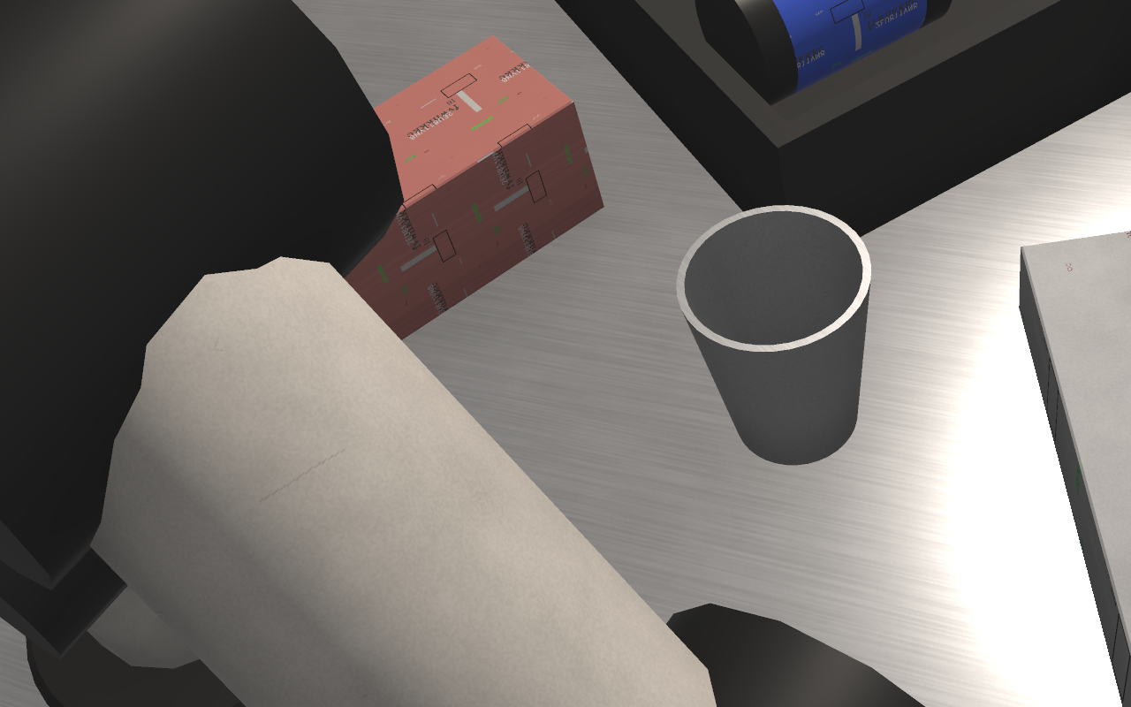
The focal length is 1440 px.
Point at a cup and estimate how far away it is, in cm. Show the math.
Position in the image: (776, 302)
Opposite edges: (756, 454), (780, 205)
Size in pixels = sqrt((780 - 756)^2 + (454 - 205)^2) = 250 px
True size: about 10.0 cm
Distance from the camera = focal length * true size / size in pixels = 1440 * 10.0 / 250 = 57.6 cm
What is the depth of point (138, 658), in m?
0.535
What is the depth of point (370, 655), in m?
0.290
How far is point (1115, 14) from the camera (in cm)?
61.9
